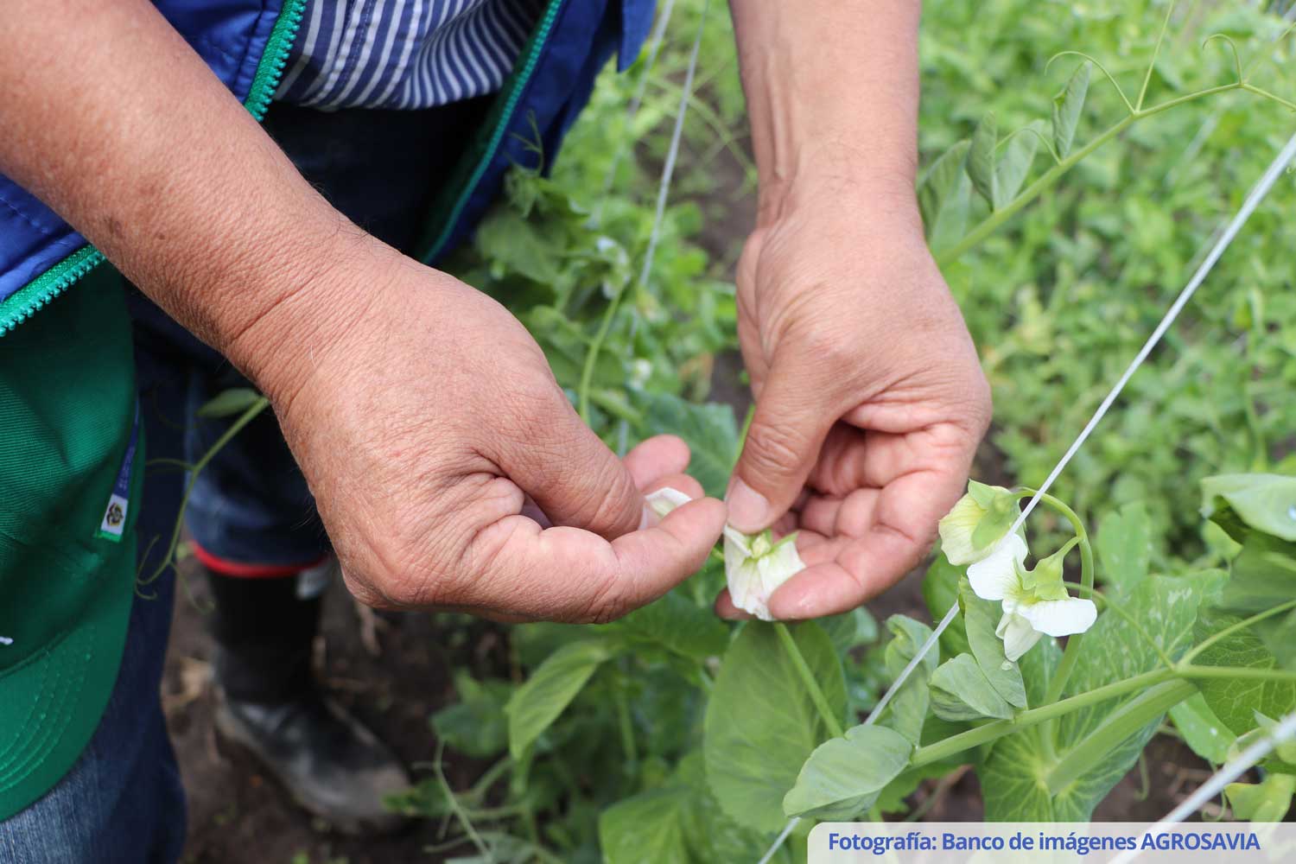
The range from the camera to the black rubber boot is 119 centimeters.
